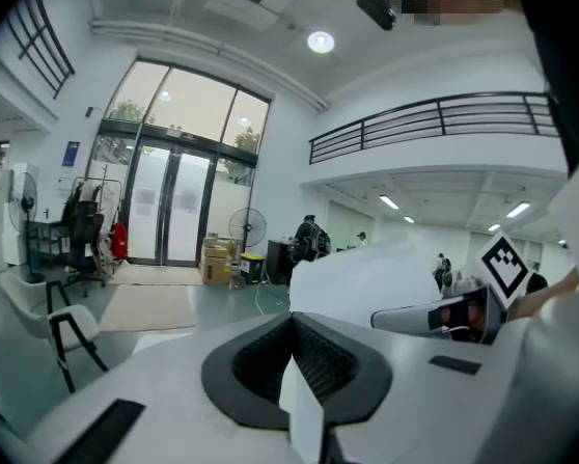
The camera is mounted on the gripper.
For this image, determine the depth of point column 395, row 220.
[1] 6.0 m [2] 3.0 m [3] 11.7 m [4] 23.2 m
[1] 6.0 m
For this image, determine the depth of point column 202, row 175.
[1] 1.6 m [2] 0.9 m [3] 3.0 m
[3] 3.0 m
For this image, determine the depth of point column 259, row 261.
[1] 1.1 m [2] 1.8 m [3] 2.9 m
[3] 2.9 m
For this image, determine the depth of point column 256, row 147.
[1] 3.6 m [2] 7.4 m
[1] 3.6 m
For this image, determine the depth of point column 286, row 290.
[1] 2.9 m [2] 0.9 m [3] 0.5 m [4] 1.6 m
[1] 2.9 m
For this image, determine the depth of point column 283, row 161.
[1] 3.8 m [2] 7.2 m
[1] 3.8 m
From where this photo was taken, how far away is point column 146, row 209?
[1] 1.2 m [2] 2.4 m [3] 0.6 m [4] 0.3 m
[2] 2.4 m
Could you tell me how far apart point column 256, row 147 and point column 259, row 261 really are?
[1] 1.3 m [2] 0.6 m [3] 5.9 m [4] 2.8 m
[4] 2.8 m
